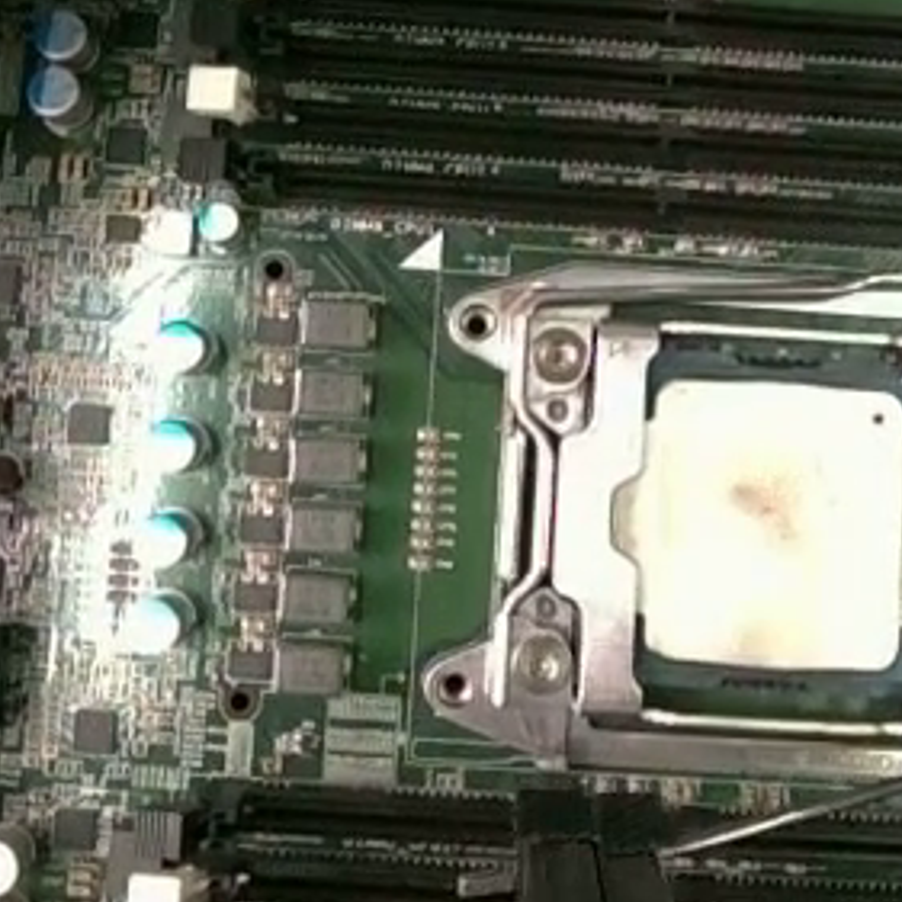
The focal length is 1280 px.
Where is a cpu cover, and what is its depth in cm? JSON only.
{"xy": [569, 502], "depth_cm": 19.1}
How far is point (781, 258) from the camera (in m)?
0.200
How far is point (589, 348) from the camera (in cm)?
19.3
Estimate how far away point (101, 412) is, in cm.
19.6
